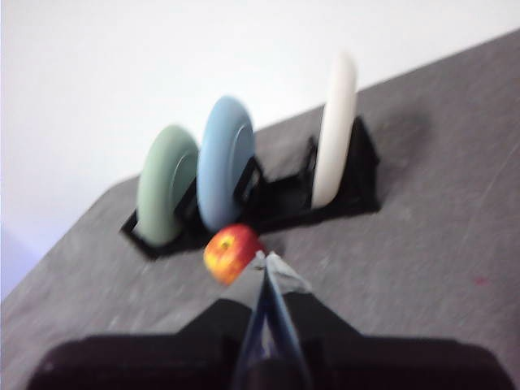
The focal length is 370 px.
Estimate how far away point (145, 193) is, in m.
0.517
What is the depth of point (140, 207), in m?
0.531
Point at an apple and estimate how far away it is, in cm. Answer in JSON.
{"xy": [231, 248], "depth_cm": 42.9}
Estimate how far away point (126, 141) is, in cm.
99.3
